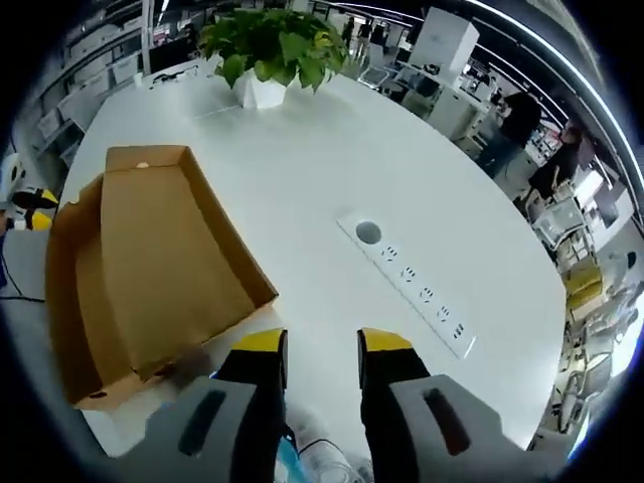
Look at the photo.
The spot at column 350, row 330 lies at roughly 24 centimetres from the camera.
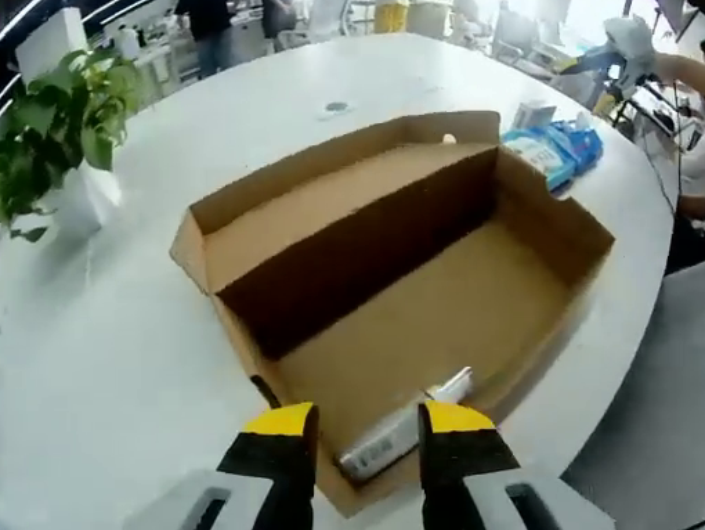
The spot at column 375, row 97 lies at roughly 50 centimetres from the camera.
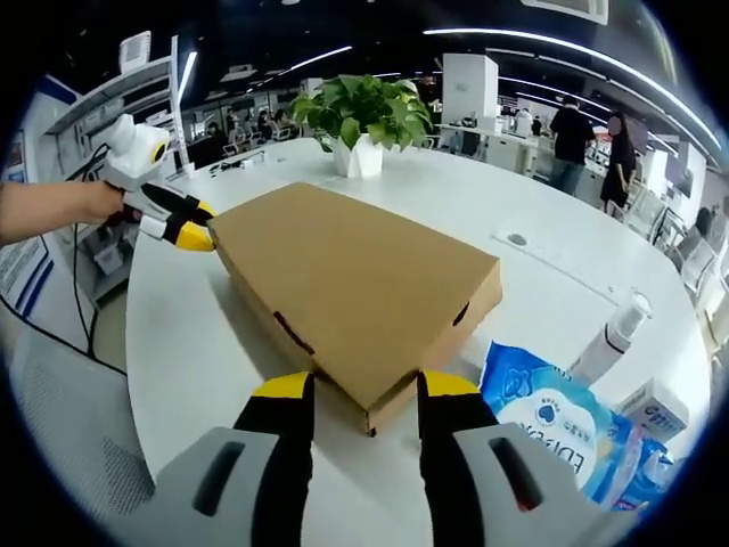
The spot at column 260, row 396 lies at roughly 8 centimetres from the camera.
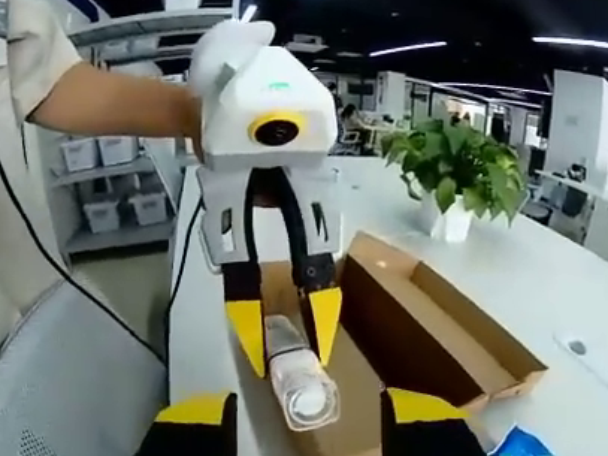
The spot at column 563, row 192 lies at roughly 327 centimetres from the camera.
